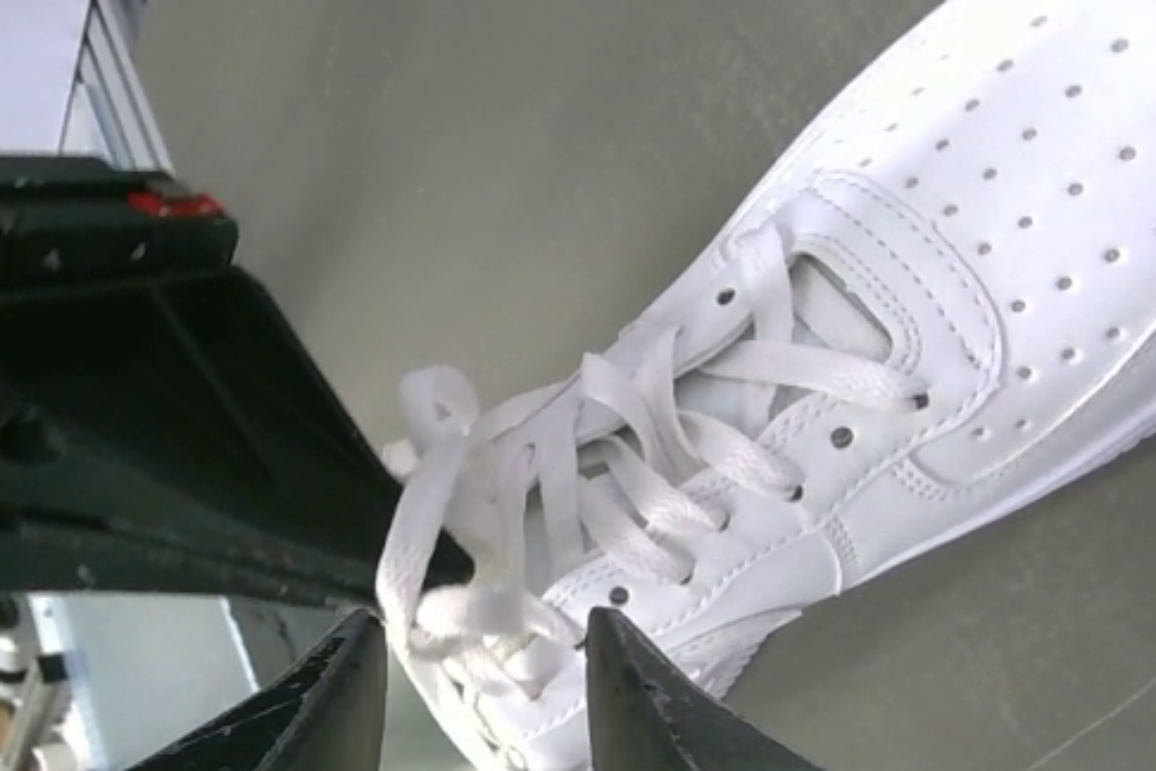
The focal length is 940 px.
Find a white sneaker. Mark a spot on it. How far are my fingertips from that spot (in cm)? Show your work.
Where the fingertips would meet: at (485, 627), depth ≈ 14.9 cm
White sneaker: at (997, 265), depth ≈ 15.3 cm
Forward = object depth - fingertip depth = 15.3 - 14.9 = 0.4 cm
Right of the fingertips ≈ 8.5 cm
Down from the fingertips ≈ -5.9 cm
Total distance = √(forward² + right² + down²) = √(0.4² + 8.5² + (-5.9)²) = 10.4 cm
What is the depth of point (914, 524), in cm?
17.9
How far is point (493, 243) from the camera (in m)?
0.346
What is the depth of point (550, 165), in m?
0.318
